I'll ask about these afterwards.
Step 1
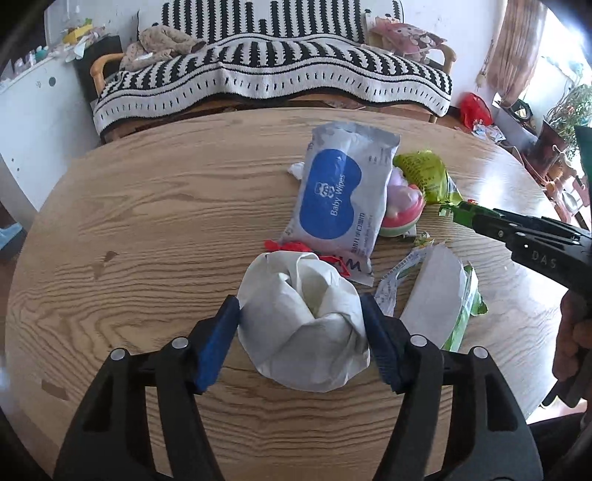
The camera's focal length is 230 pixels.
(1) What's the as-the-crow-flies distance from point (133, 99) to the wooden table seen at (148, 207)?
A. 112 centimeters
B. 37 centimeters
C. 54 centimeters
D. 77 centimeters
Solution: D
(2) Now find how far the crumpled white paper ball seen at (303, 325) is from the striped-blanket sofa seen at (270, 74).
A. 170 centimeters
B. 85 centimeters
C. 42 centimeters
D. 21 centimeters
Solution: B
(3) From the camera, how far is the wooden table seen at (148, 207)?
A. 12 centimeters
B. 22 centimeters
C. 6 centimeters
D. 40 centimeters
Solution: B
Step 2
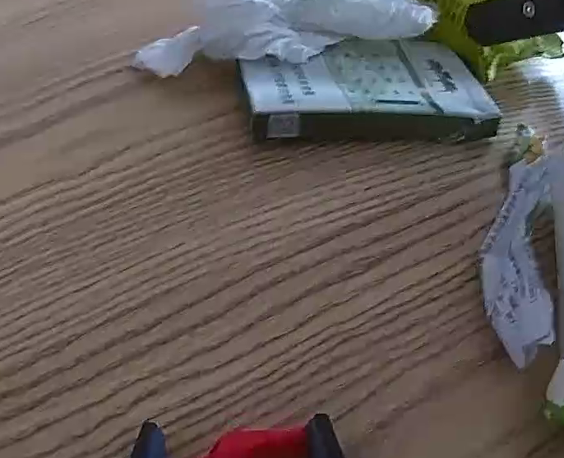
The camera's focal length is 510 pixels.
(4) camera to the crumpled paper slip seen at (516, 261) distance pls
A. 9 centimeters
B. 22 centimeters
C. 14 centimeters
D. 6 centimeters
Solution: C
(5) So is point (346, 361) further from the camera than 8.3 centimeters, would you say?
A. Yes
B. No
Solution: A
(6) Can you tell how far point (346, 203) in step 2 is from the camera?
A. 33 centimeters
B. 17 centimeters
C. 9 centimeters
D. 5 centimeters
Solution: B
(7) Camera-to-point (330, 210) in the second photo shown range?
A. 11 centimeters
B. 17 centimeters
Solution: B
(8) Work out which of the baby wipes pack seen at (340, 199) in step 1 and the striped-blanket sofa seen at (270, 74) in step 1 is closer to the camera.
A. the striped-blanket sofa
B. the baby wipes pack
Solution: B
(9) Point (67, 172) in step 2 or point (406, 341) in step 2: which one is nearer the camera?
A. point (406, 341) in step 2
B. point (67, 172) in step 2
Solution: A
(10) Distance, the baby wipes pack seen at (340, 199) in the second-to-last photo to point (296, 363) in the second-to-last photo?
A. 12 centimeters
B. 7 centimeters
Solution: A
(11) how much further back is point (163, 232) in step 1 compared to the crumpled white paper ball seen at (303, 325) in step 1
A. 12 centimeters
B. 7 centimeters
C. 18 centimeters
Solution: A
